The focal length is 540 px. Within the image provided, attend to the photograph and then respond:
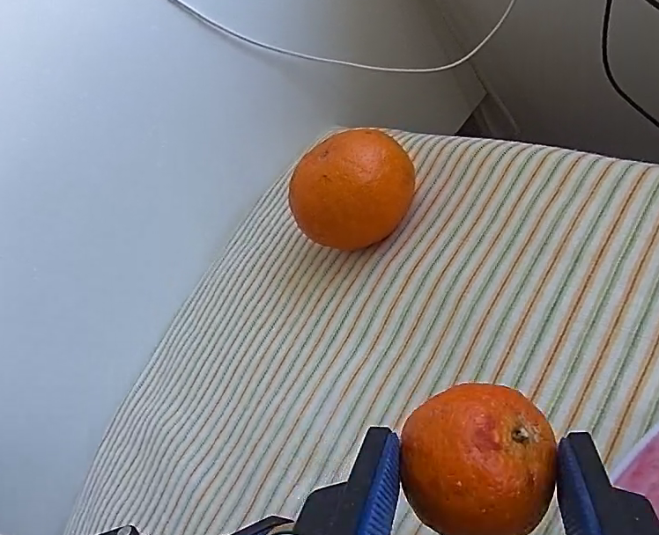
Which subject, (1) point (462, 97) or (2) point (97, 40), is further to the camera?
(1) point (462, 97)

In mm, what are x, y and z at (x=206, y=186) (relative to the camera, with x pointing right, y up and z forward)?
(-94, 61, 400)

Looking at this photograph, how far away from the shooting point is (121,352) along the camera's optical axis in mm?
385

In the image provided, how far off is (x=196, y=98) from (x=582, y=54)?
1.022 ft

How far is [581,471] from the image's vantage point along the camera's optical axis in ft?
0.299

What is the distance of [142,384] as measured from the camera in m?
0.383

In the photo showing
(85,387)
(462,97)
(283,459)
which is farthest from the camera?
(462,97)

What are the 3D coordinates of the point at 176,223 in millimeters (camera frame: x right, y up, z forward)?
(-115, 33, 393)

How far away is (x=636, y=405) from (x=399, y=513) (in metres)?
0.102

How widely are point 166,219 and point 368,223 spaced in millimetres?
177

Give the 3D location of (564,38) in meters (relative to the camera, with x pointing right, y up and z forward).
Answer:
(0.185, 0.198, 0.395)

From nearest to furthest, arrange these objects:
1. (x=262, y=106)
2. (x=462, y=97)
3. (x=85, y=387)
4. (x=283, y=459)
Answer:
(x=283, y=459) < (x=85, y=387) < (x=262, y=106) < (x=462, y=97)

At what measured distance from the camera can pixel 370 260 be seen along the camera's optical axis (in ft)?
0.976

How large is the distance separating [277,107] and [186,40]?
0.306 ft

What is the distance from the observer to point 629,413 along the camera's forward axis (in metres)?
0.162

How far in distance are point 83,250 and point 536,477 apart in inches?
13.33

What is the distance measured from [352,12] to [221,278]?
0.808 ft

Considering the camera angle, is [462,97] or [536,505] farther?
[462,97]

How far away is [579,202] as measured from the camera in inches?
8.94

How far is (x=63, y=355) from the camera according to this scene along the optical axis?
358 mm

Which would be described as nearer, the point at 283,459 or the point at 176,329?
the point at 283,459

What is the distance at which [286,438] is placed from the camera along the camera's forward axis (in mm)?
260

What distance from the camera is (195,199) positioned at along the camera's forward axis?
0.397 m
